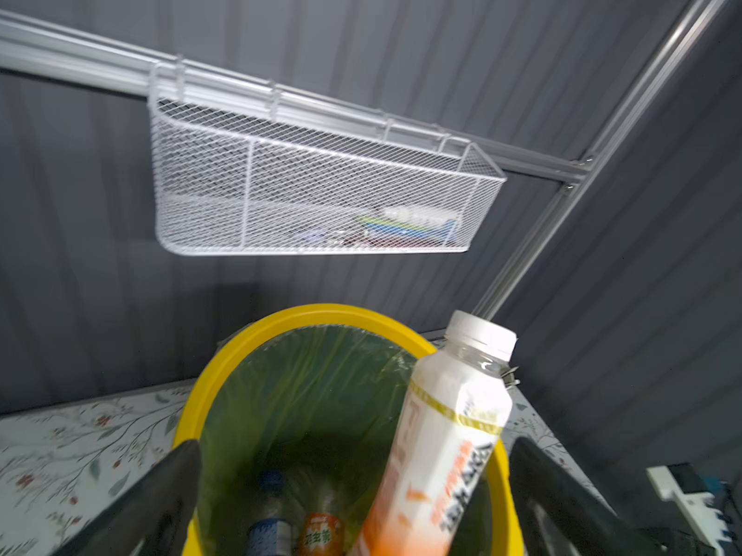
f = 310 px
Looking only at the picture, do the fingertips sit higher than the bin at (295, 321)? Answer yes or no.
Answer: No.
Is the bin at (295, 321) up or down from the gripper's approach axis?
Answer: Move down.
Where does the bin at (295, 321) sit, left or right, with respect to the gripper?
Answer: Pretty sure it's left.
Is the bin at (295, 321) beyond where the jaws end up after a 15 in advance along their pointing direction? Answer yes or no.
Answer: No
